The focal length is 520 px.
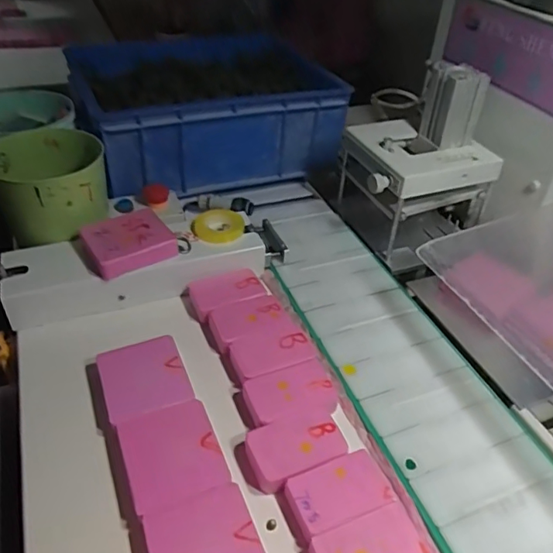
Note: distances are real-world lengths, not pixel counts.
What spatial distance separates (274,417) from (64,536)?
12.73 inches

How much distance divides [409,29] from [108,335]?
3.493 feet

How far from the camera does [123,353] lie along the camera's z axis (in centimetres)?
45.4

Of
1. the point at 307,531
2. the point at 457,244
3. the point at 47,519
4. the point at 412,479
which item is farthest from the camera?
the point at 47,519

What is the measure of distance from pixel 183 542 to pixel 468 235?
357 mm

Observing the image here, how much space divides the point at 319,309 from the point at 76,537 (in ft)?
1.193

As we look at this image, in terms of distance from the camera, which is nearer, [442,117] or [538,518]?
[538,518]

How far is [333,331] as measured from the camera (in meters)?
0.503

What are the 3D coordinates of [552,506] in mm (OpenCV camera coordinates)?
(200, 167, 377)

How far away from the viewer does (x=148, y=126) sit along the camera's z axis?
1.973 feet

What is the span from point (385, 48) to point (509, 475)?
1.111m

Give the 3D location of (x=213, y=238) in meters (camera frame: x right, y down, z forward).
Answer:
(-0.067, -0.040, 0.549)

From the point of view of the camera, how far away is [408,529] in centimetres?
35.0

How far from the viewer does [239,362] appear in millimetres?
456

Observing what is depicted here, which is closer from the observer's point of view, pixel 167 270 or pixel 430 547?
pixel 430 547

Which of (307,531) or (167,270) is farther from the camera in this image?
(167,270)

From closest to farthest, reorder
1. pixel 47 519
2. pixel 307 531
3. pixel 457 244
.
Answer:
pixel 307 531, pixel 457 244, pixel 47 519

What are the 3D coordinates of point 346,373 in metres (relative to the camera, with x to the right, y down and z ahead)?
(0.062, 0.087, 0.464)

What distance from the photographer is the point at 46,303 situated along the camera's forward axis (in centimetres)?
49.3

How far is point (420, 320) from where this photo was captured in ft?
1.714

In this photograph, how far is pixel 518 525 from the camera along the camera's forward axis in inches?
14.39

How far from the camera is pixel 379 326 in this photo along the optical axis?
0.511 meters

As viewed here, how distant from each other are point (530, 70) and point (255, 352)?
427 millimetres
